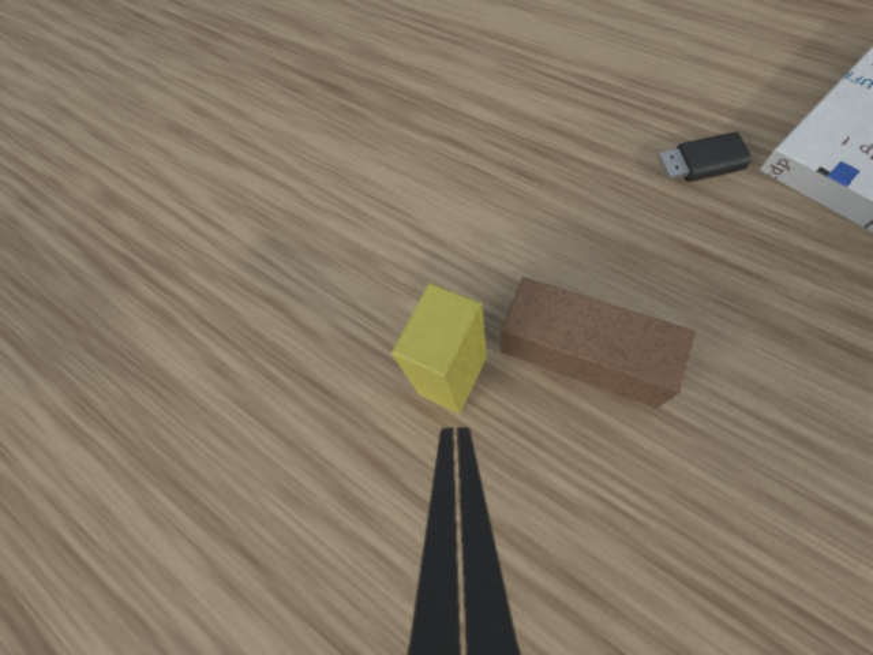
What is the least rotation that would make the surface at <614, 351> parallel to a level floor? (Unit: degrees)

0

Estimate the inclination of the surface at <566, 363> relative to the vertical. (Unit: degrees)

0

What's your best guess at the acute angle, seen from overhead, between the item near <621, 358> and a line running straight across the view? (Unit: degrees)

24

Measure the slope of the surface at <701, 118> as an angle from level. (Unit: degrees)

0

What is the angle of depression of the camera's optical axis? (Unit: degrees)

67

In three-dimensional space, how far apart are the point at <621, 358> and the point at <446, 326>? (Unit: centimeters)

6.6

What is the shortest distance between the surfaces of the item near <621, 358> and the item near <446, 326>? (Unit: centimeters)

0.6

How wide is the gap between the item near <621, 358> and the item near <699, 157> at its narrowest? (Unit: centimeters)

8.2

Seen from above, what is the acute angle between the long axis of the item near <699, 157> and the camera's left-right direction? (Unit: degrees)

10

